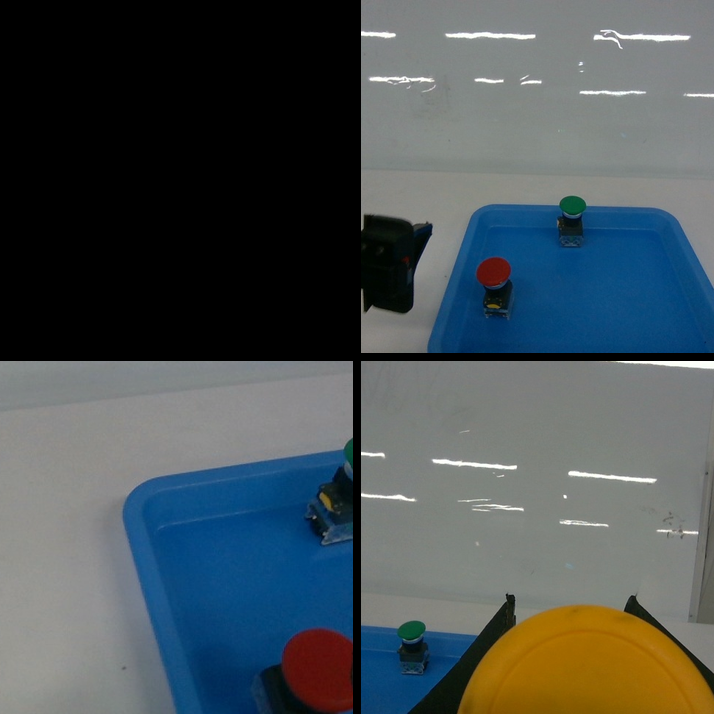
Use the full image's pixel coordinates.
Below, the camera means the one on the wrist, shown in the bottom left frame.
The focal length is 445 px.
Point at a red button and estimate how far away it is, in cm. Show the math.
Location: (318, 671)
Edge pixels: (316, 628), (320, 711)
Apparent size = sqrt((320 - 316)^2 + (711 - 628)^2) = 83 px
Actual size: about 3.6 cm
Distance = focal length * actual size / apparent size = 445 * 3.6 / 83 = 19.3 cm
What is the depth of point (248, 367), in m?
0.448
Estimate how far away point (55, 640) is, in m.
0.274
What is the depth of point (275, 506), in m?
0.336
